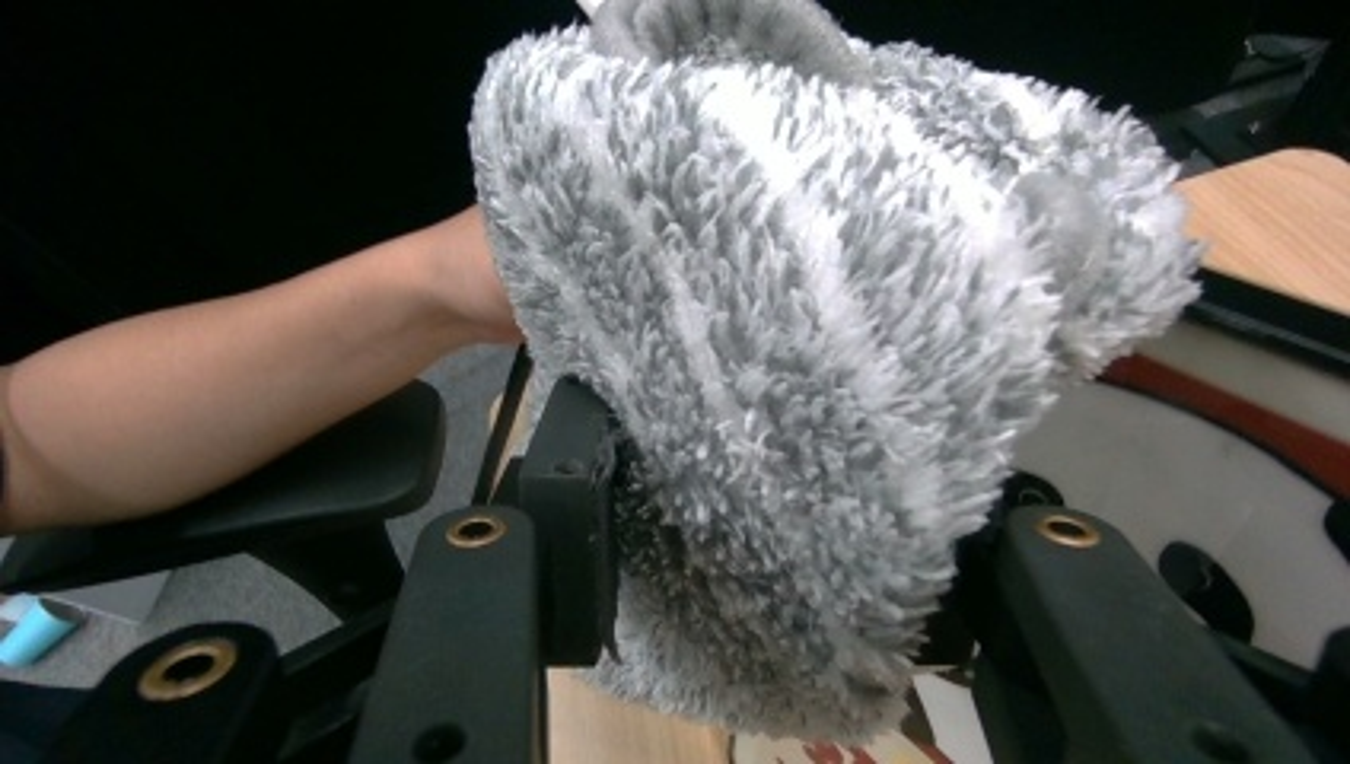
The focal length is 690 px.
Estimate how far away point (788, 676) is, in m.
0.09
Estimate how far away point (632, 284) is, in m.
0.08
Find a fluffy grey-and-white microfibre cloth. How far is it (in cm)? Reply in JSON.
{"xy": [842, 243], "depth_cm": 7.0}
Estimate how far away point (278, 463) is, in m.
0.36
